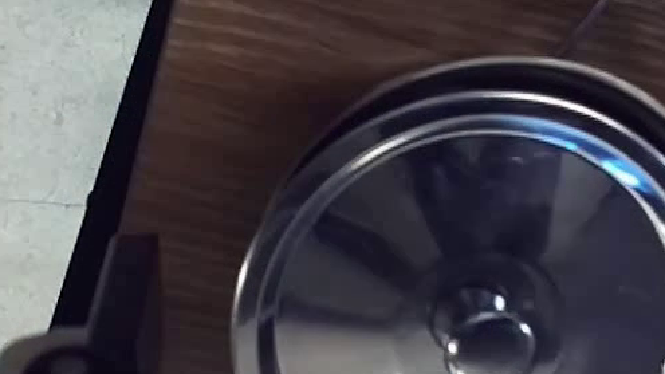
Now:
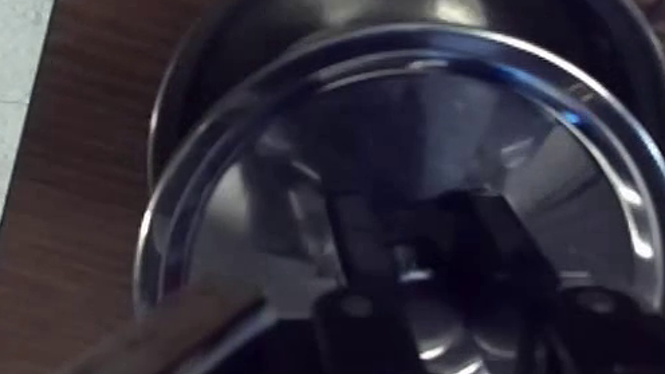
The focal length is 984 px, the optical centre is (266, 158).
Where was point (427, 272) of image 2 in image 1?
moved
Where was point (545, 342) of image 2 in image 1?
on the gripper
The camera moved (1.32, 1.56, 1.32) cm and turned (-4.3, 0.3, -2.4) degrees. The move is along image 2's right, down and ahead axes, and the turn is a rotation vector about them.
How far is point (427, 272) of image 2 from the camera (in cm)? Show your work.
Same point in image 1: it moved, so can't triangulate
Estimated depth ≈ 16.3 cm
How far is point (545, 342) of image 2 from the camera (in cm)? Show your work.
Same point in image 1: it moves with the camera, so can't triangulate
Estimated depth ≈ 12.1 cm
